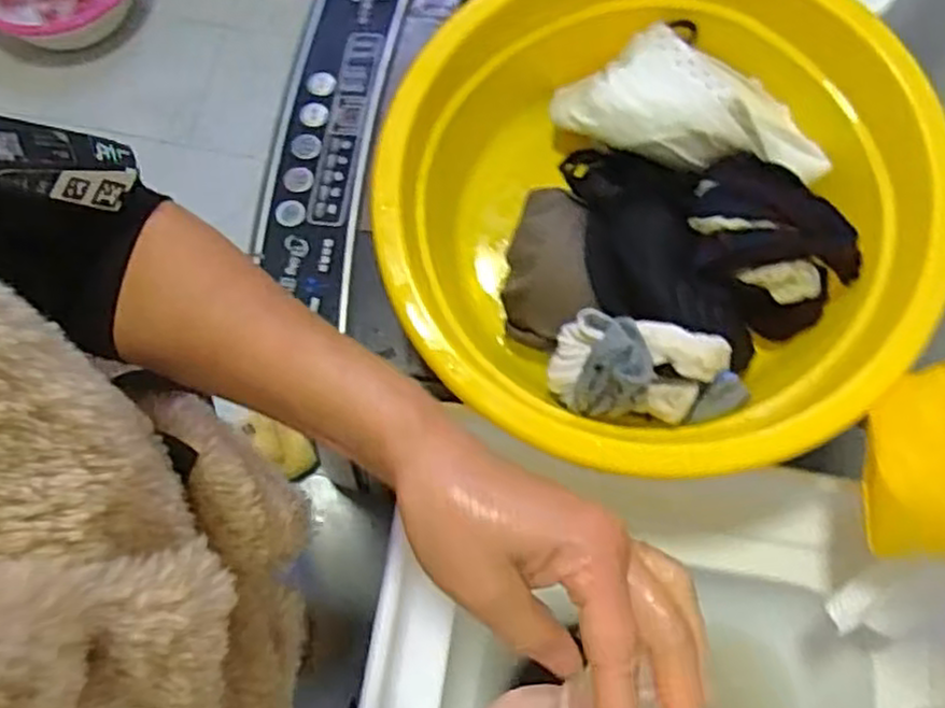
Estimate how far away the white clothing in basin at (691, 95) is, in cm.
55.5
